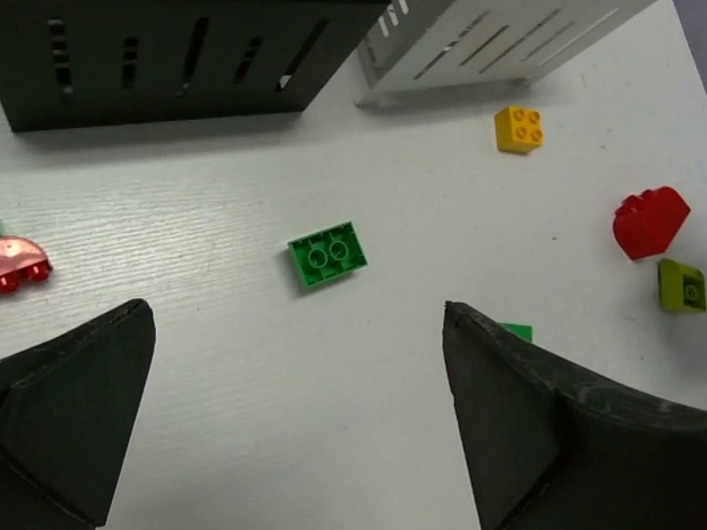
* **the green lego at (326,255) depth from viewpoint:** 0.342m.
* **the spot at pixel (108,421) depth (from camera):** 0.116m.
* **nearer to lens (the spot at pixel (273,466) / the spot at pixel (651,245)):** The spot at pixel (273,466).
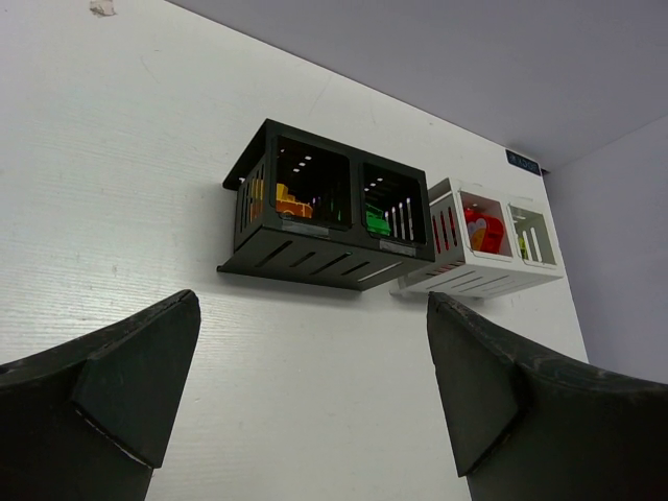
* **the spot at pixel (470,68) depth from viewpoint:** 0.623m.
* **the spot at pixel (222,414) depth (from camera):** 0.390m.
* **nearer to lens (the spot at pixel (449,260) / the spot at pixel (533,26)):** The spot at pixel (449,260).
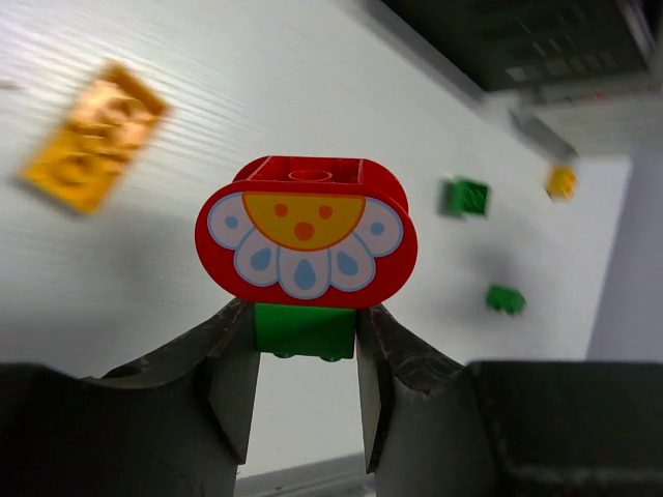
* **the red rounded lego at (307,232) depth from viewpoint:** 0.109m.
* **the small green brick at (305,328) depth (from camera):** 0.130m.
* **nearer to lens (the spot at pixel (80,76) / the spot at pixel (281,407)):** The spot at pixel (80,76).
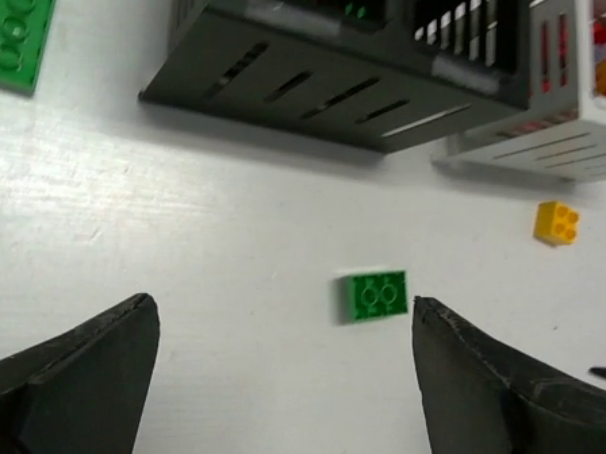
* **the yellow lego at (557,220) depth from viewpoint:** 0.474m.
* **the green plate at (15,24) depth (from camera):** 0.287m.
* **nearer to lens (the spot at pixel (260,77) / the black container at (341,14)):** The black container at (341,14).
